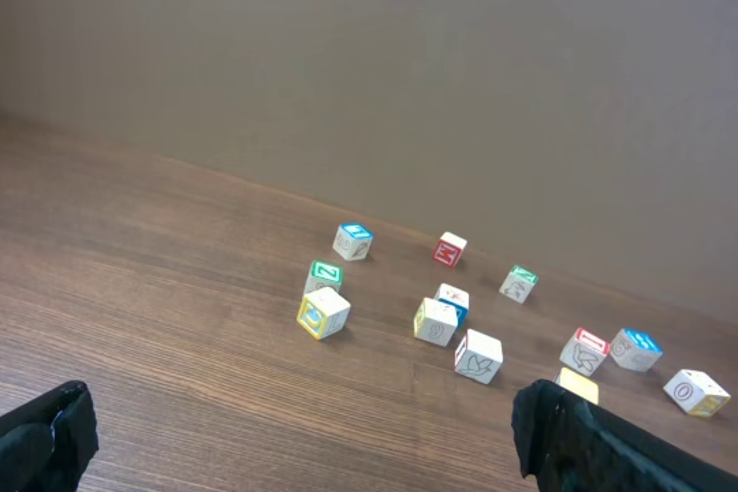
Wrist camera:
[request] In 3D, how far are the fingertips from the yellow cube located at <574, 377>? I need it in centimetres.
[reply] Approximately 36.6 centimetres.
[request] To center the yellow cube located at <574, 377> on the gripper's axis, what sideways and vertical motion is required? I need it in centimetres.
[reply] Right: 22.2 centimetres, down: 19.3 centimetres.
